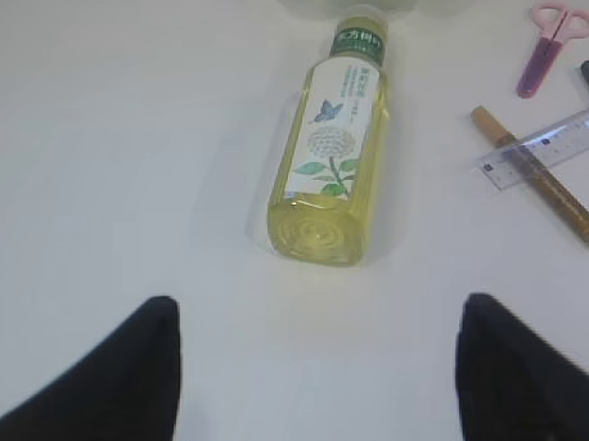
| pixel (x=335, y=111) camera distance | 0.391 m |
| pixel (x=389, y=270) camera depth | 0.399 m |
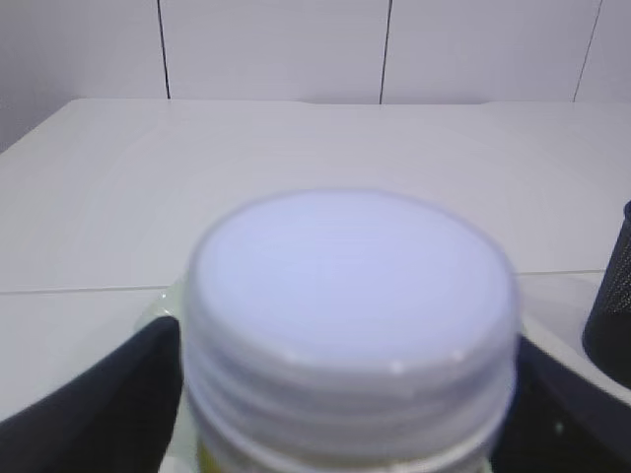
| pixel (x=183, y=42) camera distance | 0.846 m |
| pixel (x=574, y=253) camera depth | 0.458 m |
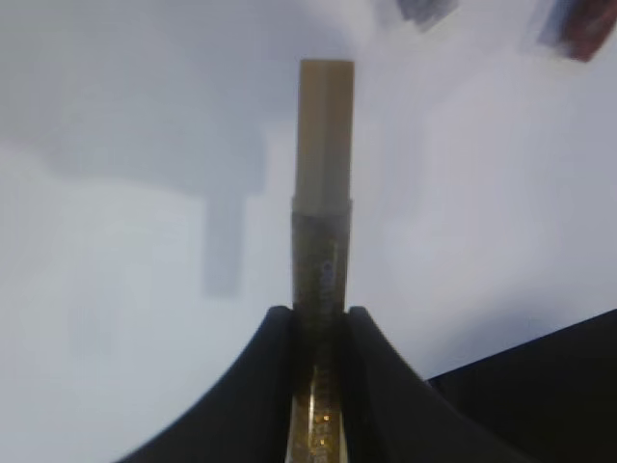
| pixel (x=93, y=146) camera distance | 0.169 m |
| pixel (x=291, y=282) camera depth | 0.204 m |
